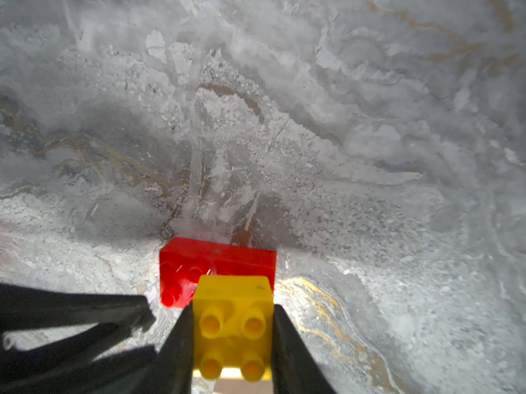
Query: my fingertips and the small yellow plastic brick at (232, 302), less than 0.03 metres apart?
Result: Yep.
